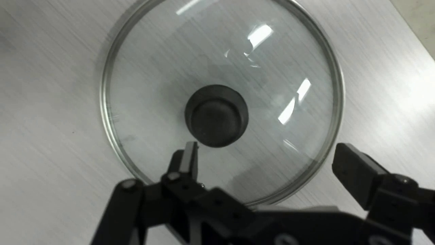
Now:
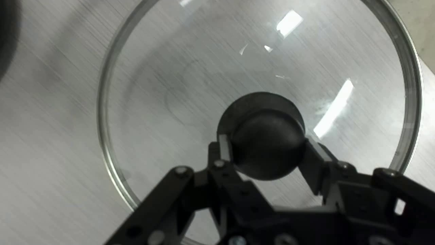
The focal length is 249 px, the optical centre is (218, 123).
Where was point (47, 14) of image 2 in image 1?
out of view
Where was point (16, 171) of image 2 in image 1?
out of view
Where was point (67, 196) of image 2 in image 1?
[23, 160]
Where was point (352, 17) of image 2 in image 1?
out of view
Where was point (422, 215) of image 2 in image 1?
on the gripper
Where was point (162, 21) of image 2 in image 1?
out of view
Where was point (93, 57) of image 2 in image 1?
[35, 10]
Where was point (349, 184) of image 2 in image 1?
on the gripper
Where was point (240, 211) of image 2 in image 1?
on the gripper
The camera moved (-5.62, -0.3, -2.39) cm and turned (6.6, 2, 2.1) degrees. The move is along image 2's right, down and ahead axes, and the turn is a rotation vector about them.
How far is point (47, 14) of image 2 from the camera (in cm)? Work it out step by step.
In image 1: out of view, so can't triangulate
Depth by eye: about 27.0 cm
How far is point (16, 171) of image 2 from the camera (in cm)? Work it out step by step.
In image 1: out of view, so can't triangulate
Depth by eye: about 30.6 cm
